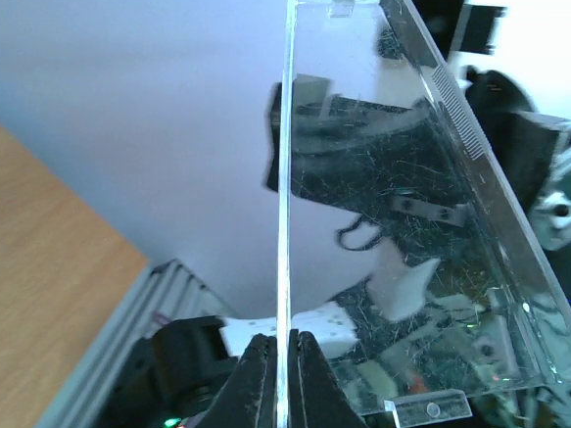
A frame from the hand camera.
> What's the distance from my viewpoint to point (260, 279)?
Depth: 735 millimeters.
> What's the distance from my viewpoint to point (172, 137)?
Depth: 628 millimeters.
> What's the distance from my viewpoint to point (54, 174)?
Depth: 594 millimeters.
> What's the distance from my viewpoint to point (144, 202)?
Depth: 666 millimeters.
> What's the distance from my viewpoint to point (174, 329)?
Depth: 386 millimeters.
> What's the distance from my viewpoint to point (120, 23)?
Depth: 565 millimeters.
